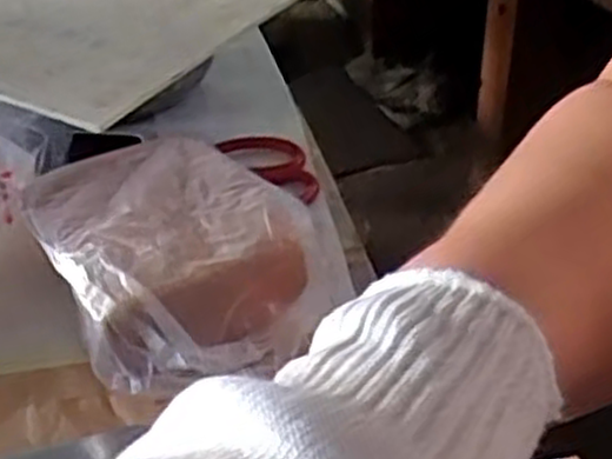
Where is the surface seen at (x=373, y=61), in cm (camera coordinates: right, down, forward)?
(16.0, -41.6, 231.1)

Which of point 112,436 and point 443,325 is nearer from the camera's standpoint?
point 443,325

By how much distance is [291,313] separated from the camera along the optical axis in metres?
0.47

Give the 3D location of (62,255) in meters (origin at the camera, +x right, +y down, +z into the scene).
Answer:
(-0.127, 0.014, 0.456)

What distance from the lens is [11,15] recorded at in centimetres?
68.5

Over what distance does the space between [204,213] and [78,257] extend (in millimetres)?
72

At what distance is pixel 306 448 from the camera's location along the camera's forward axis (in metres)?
0.17

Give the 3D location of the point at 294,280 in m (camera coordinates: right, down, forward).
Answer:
(-0.007, 0.026, 0.460)

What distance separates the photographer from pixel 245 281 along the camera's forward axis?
1.465ft

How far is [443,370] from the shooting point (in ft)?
0.64

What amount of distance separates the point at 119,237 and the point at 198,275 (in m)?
0.05

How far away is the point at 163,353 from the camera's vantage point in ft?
1.42

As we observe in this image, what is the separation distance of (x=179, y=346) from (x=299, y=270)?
0.238 ft

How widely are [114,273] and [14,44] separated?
11.08 inches

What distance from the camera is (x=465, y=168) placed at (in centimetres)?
188.1

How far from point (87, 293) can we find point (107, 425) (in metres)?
0.07

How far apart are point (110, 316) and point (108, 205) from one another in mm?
91

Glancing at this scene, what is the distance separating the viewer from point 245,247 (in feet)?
1.48

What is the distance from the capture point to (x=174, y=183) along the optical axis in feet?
1.65
